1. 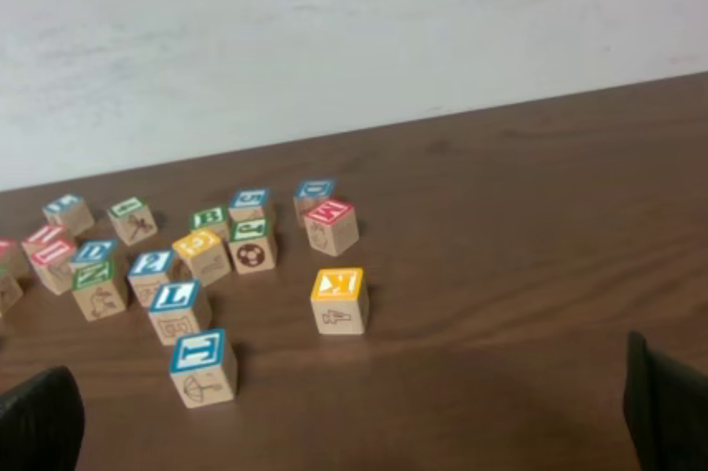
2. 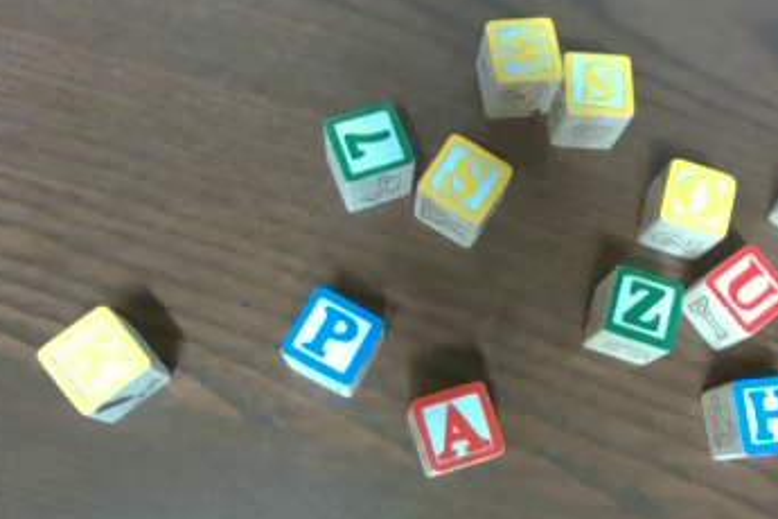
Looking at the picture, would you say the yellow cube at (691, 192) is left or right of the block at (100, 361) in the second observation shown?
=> right
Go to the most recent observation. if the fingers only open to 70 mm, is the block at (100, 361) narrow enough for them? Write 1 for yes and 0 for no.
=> 1
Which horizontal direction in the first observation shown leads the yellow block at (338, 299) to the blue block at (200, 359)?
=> left
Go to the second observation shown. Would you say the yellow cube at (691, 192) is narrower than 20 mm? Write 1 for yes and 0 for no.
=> 0
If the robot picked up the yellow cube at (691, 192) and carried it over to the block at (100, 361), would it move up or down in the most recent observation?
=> down
